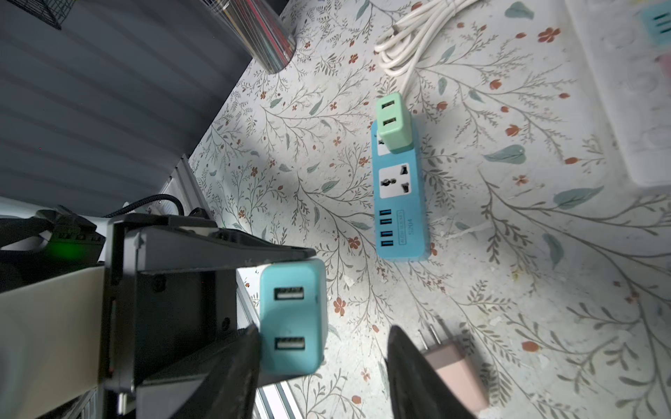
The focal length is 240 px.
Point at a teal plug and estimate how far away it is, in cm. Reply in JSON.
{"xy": [294, 323], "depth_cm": 9.5}
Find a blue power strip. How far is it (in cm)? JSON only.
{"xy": [402, 227], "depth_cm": 24.0}
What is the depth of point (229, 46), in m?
0.553
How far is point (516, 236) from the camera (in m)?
0.213
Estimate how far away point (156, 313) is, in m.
0.116
